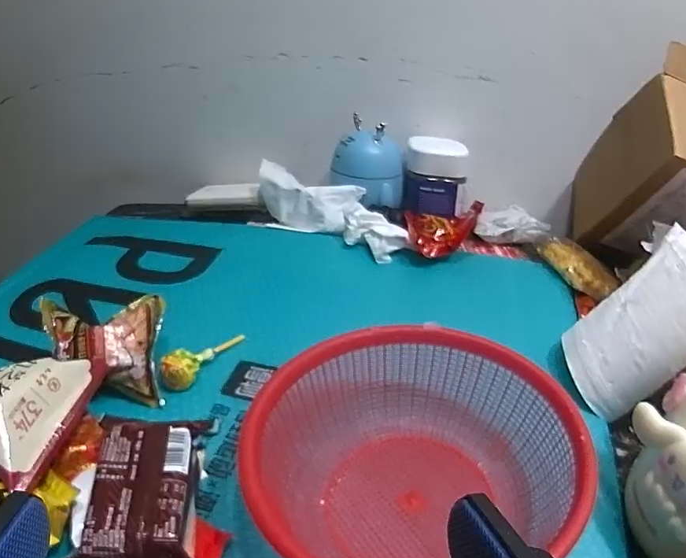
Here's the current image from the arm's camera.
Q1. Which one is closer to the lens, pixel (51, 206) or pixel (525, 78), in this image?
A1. Pixel (525, 78)

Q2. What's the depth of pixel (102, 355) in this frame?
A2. About 28.7 cm

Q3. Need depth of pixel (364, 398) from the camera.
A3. About 29.5 cm

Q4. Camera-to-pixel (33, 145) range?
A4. About 64.1 cm

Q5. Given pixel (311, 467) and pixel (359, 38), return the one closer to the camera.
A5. Pixel (311, 467)

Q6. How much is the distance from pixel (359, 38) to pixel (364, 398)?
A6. About 41.9 cm

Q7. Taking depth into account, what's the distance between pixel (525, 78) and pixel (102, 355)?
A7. About 51.9 cm

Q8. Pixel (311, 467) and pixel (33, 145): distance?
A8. About 68.8 cm

